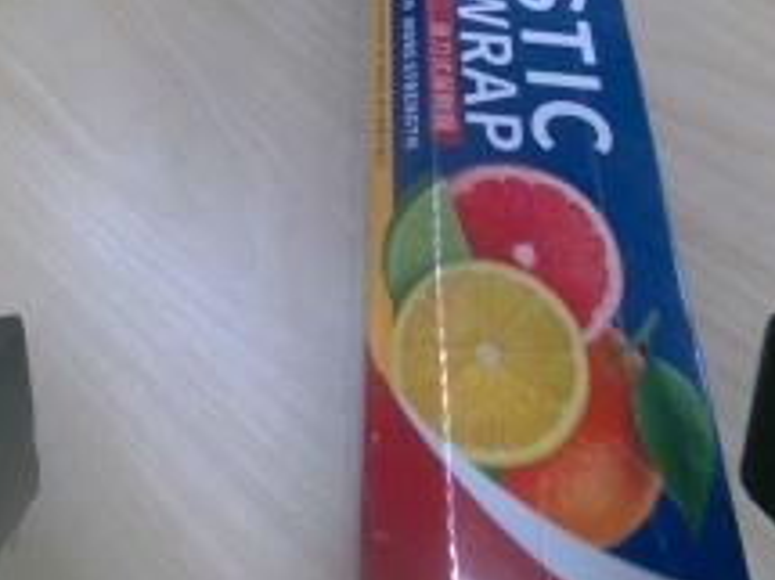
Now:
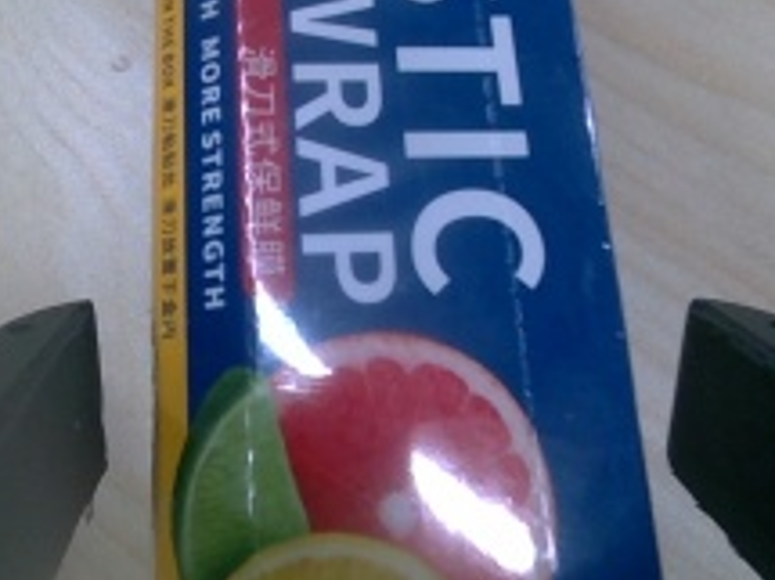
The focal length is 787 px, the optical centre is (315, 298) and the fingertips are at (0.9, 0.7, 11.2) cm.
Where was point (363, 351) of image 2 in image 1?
[503, 172]
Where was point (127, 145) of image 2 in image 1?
[301, 149]
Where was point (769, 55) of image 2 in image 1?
[764, 122]
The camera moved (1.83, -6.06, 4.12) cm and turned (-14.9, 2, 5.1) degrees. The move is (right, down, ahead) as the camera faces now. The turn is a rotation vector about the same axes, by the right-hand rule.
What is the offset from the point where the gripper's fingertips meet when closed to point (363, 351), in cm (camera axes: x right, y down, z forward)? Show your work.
Same point in image 1: (503, 172)
Lens distortion: small
Corrected for the turn = (503, 172) rotated by (14.9, -2, -5.1) degrees = (466, -67)
Disparity in y = -67 - 351 = -418 px
Pixels from centre = -67 - 298 = -365 px
Depth = (focal length * move down - pixels from centre * move ahead) / disparity = (787 * (-6.06) - (-365) * 4.12) / (-418) = (-4769.22 - (-1503.8)) / (-418) = -3265.42 / (-418) = 7.8 cm
Right of the camera = (x - centre x) * depth / focal length = (363 - 315) * 7.8 / 787 = 0.5 cm
Down from the camera = (y - centre y) * depth / focal length = (351 - 298) * 7.8 / 787 = 0.5 cm
From the fingertips = (right, down, depth) - fingertips = (0.5, 0.5, 7.8) - (0.9, 0.7, 11.2) = (-0.4, -0.2, -3.4) cm
Would the fingertips close on that exact spot? maybe
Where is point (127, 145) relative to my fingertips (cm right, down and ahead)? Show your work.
Same point in image 1: (301, 149)
Lens distortion: small
Corrected for the turn = (301, 149) rotated by (14.9, -2, -5.1) degrees = (247, -76)
Disparity in y = -76 - 145 = -221 px
Pixels from centre = -76 - 298 = -374 px
Depth = (focal length * move down - pixels from centre * move ahead) / disparity = (787 * (-6.06) - (-374) * 4.12) / (-221) = (-4769.22 - (-1540.88)) / (-221) = -3228.34 / (-221) = 14.6 cm
Right of the camera = (x - centre x) * depth / focal length = (127 - 315) * 14.6 / 787 = -3.5 cm
Down from the camera = (y - centre y) * depth / focal length = (145 - 298) * 14.6 / 787 = -2.8 cm
From the fingertips = (right, down, depth) - fingertips = (-3.5, -2.8, 14.6) - (0.9, 0.7, 11.2) = (-4.4, -3.5, 3.4) cm
Would the fingertips close on that exact spot? no
